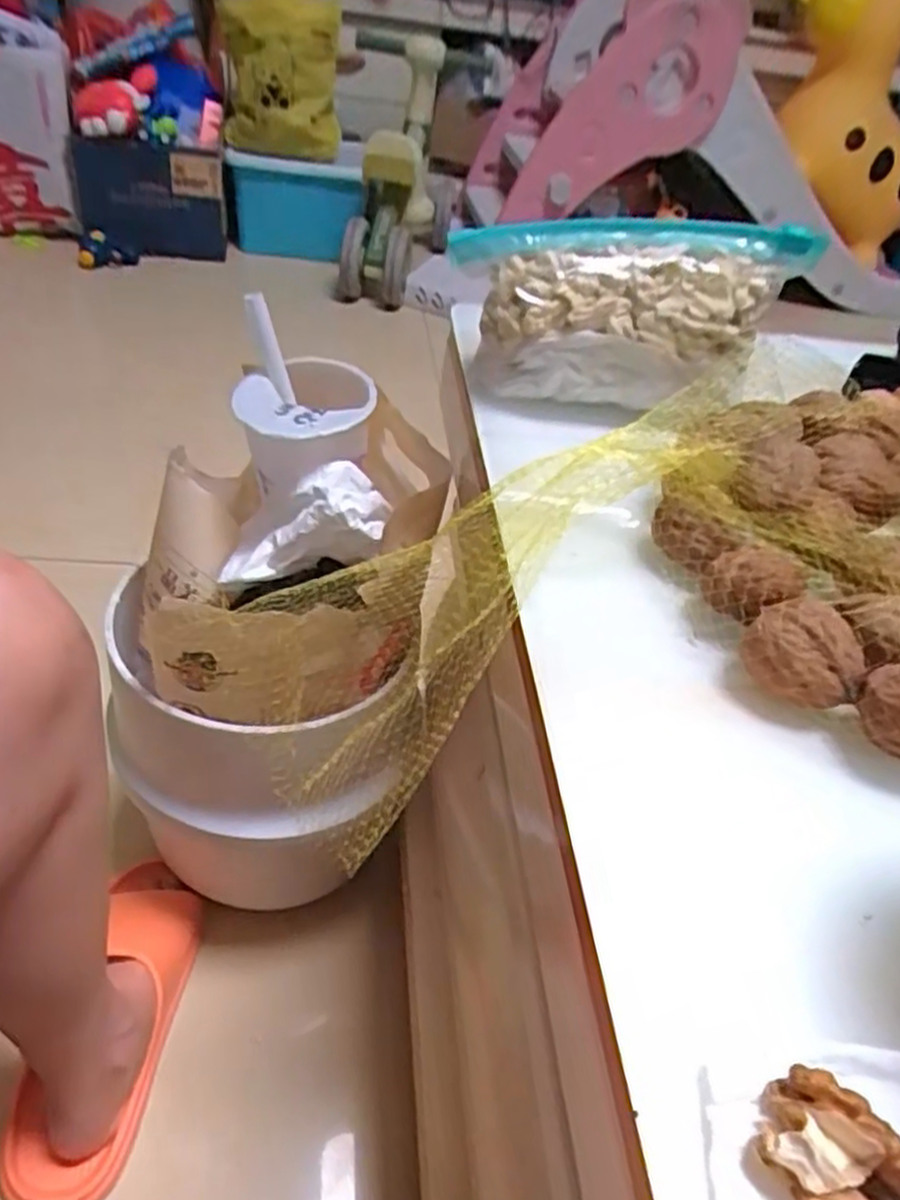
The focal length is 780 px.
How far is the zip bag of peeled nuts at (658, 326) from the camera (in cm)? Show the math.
Edge pixels: (446, 248), (825, 248)
Actual size: about 19.3 cm
Size in the image = 825 - 446 = 379 px
Depth = focal length * actual size / size in the image = 780 * 19.3 / 379 = 39.7 cm
